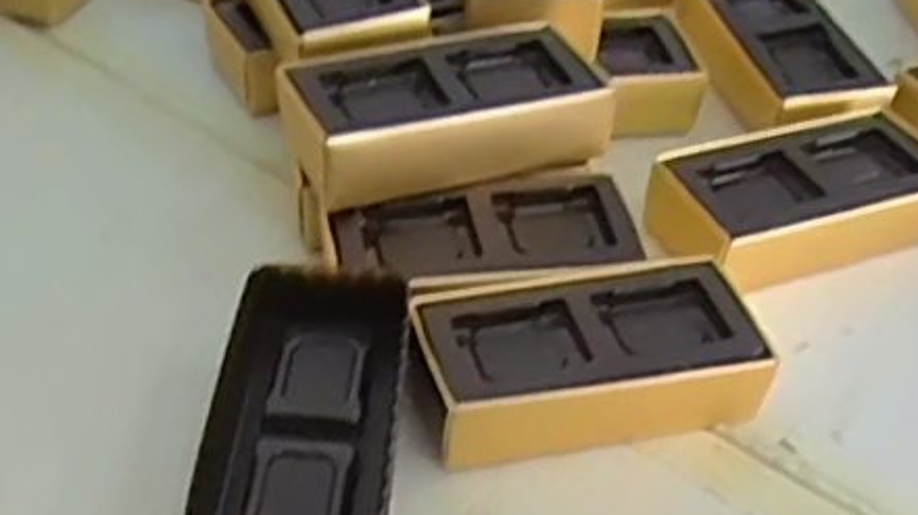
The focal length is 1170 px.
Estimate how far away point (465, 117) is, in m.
0.43
